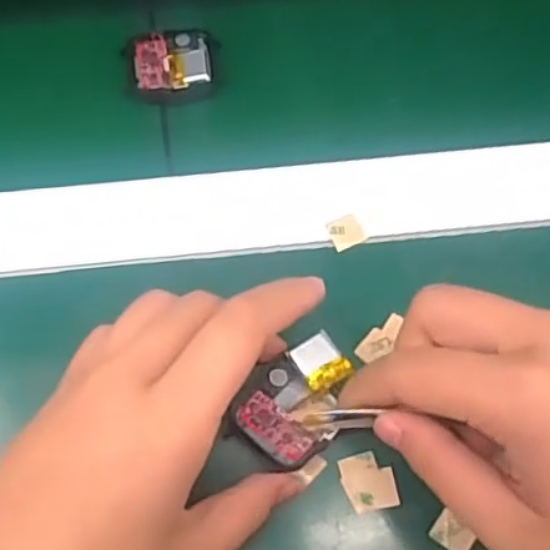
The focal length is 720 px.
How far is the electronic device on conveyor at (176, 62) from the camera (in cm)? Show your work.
Endpoints: (130, 62), (213, 62)
Physical size ≈ 4.0 cm
Size in pixels = 213 − 130 = 83 px
Depth = focal length × physical size ÷ size in pixels = 720 × 4.0 ÷ 83 = 34.7 cm
